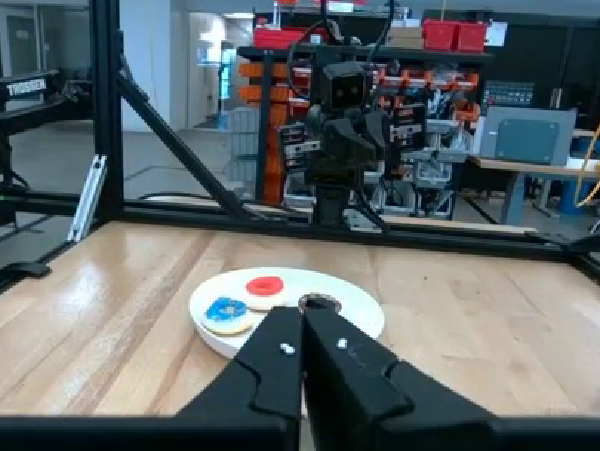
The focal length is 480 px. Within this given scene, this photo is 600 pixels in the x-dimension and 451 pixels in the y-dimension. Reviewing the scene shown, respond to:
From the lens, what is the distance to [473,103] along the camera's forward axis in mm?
2203

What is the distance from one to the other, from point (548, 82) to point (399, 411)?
4186mm

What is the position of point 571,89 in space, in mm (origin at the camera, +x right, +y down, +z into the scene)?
(1952, -983, 3694)

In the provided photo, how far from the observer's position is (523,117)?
2133 millimetres

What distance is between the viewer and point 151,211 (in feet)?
2.48

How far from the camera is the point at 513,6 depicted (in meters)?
4.17

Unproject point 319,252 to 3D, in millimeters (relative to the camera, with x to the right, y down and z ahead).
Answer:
(25, 39, 686)

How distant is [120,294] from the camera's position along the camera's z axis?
0.51m

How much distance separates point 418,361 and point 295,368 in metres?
0.40

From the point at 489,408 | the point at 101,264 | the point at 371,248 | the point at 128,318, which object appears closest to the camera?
the point at 489,408

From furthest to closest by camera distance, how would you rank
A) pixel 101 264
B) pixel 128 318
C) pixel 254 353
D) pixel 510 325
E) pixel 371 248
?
1. pixel 371 248
2. pixel 101 264
3. pixel 510 325
4. pixel 128 318
5. pixel 254 353

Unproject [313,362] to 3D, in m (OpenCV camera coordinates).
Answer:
(0.002, 0.024, 0.084)

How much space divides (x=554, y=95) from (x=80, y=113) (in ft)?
12.08

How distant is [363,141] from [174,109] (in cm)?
438.1

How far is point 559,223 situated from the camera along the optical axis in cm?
329.3

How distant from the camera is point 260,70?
2.46 meters

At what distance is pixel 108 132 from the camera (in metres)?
0.71

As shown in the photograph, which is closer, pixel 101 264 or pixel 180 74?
pixel 101 264

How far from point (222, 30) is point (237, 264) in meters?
4.28

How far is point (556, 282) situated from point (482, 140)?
1669mm

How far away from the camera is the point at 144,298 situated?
0.51 meters

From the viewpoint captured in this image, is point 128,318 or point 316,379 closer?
point 316,379

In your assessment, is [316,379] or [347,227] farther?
[347,227]
